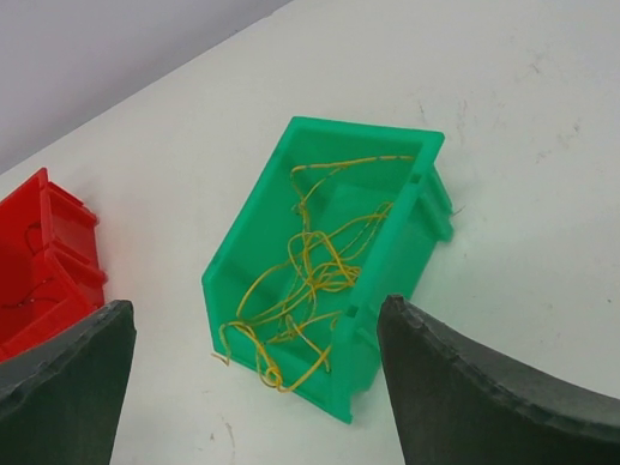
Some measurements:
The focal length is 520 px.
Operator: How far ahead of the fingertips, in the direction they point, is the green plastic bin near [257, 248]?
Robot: 6.3 inches
